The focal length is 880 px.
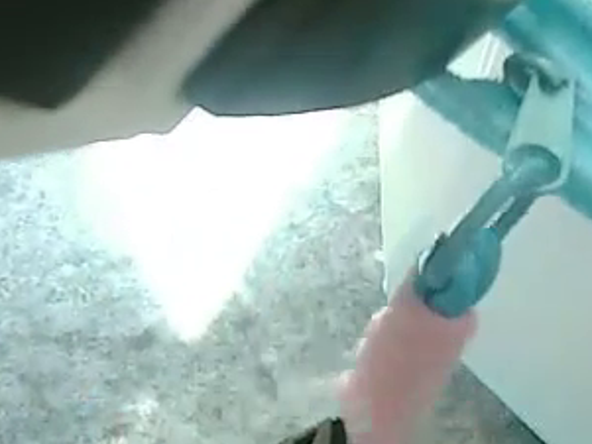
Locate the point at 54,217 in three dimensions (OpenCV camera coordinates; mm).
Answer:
(-93, -1, 362)

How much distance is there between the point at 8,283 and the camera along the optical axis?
34.3cm

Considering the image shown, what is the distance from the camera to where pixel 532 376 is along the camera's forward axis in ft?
0.88

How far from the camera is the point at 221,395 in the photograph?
0.31 meters

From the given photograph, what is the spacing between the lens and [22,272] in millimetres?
346

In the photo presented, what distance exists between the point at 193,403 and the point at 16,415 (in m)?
0.06

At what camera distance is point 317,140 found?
39.2cm

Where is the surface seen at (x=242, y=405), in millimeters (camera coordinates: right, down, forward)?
(-18, 63, 308)

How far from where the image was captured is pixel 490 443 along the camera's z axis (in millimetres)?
298

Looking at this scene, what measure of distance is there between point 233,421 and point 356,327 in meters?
0.06

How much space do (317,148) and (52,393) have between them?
5.87 inches

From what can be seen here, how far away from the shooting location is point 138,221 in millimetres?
361

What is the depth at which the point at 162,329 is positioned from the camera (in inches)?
12.94

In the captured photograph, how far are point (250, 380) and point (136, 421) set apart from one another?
0.131 ft
